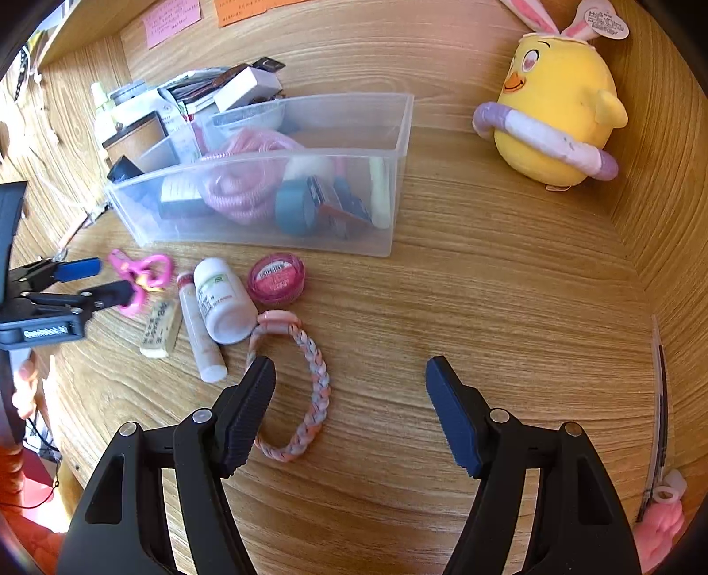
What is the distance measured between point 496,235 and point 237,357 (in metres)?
0.19

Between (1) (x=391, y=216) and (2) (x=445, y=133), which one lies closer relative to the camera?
(1) (x=391, y=216)

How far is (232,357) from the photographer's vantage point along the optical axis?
139 mm

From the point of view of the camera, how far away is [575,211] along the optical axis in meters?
0.20

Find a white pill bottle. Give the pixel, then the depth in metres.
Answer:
[224, 301], 0.127 metres

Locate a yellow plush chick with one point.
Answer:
(558, 115)

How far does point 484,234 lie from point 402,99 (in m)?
0.15

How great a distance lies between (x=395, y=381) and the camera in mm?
124

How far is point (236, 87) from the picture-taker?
0.869ft

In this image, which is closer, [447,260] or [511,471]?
[511,471]

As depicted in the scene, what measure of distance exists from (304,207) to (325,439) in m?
0.12

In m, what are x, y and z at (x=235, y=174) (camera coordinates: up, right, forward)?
(0.070, -0.067, 0.140)

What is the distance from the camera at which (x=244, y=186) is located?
147 mm

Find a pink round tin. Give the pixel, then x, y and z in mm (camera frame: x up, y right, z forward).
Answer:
[277,279], at (9, -42, 157)

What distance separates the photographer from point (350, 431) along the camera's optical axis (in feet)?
0.36

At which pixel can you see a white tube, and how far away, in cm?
(199, 336), 13.1 cm

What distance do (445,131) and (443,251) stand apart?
0.26 m

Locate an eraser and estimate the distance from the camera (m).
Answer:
(159, 330), 0.141 m

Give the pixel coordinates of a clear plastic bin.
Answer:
[390, 208]

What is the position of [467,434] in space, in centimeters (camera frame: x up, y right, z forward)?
(-4.1, 3.4, 6.7)

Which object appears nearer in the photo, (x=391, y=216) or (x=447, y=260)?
(x=391, y=216)

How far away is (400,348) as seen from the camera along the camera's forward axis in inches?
5.28

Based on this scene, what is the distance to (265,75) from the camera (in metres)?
0.28
